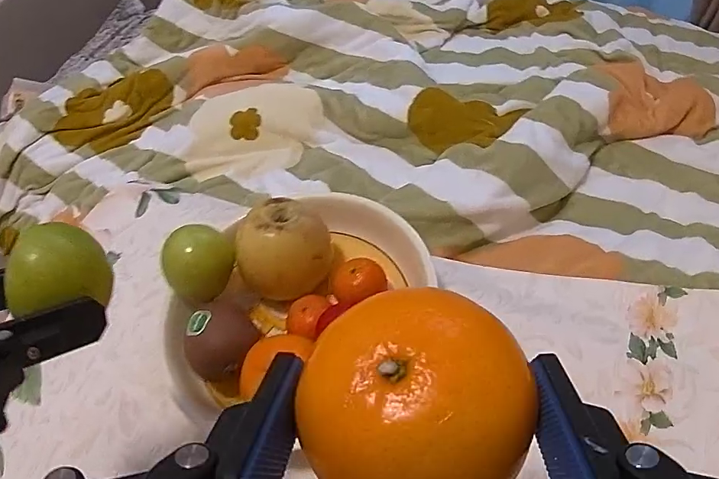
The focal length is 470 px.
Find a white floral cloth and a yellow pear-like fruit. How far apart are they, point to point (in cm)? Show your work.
White floral cloth: pixel (678, 359), depth ≈ 27.5 cm
Yellow pear-like fruit: pixel (282, 246), depth ≈ 30.2 cm
Offset across the image ≈ 27.7 cm
Depth offset = 30.2 − 27.5 = 2.7 cm
Distance = √(offset across the image² + depth offset²) = √(27.7² + 2.7²) = 27.8 cm
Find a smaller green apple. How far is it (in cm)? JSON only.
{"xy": [195, 263], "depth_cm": 29.4}
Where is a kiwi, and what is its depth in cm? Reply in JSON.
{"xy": [219, 339], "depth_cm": 27.7}
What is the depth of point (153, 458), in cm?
27.3
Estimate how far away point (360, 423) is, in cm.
9.1
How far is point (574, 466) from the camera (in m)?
0.08
